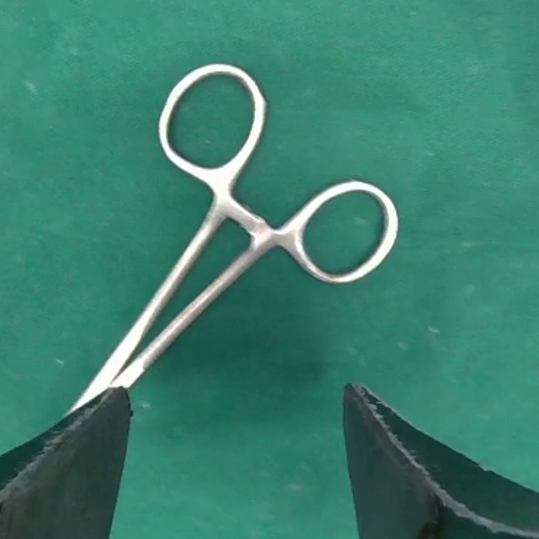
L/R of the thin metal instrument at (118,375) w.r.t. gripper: left
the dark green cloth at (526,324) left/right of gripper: right
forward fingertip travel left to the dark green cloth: 0.8 in
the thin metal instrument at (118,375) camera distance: 6.6 in
